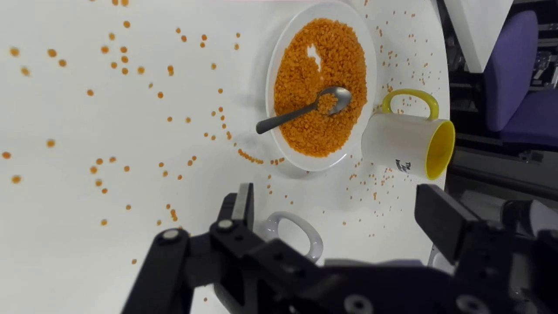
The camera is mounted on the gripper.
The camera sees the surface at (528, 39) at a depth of 132.5 cm.
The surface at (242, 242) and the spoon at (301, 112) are 22.5 cm apart.
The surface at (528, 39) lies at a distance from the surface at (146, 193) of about 172.7 cm.
